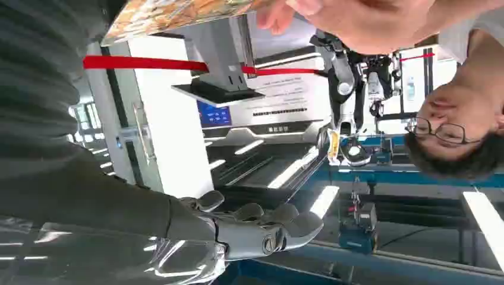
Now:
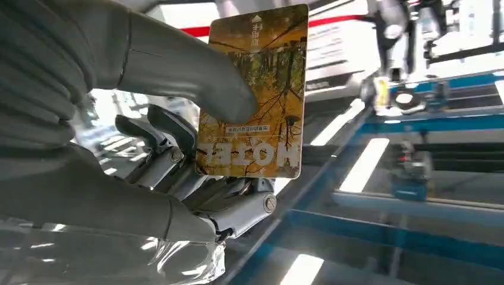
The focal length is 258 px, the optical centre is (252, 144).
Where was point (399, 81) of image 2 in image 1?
[349, 134]
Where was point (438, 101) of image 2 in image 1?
[384, 155]
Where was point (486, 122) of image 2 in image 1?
[424, 178]
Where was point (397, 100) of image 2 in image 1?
[348, 151]
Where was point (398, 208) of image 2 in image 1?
[346, 260]
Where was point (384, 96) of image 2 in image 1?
[336, 147]
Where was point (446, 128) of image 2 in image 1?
[391, 181]
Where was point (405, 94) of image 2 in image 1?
[354, 147]
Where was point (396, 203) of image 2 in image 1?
[344, 254]
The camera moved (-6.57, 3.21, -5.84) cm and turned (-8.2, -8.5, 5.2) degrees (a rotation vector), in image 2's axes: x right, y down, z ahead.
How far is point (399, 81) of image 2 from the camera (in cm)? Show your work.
In image 1: (349, 134)
Lens distortion: small
Without the rotation = (349, 134) rotated by (8.2, 8.5, -5.2) degrees = (395, 83)
Disparity in x = 395 - 399 = -4 px, too small to triangulate
Depth ~ 169.6 cm
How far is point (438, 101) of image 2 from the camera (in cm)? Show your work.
In image 1: (384, 155)
Lens distortion: small
Without the rotation = (384, 155) rotated by (8.2, 8.5, -5.2) degrees = (437, 102)
Disparity in x = 437 - 438 = -1 px, too small to triangulate
Depth ~ 364.9 cm
